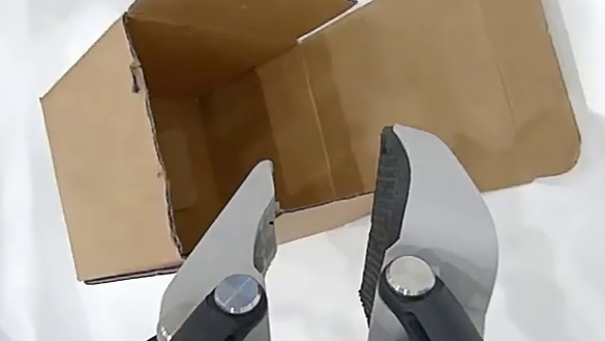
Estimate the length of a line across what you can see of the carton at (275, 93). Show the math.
True span: about 19.1 cm
Opposite edges: (50, 149), (546, 26)
Apparent span = sqrt((546 - 50)^2 + (149 - 26)^2) = 511 px
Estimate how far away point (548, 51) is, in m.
0.148
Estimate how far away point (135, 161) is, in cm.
16.6
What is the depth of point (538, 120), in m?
0.152
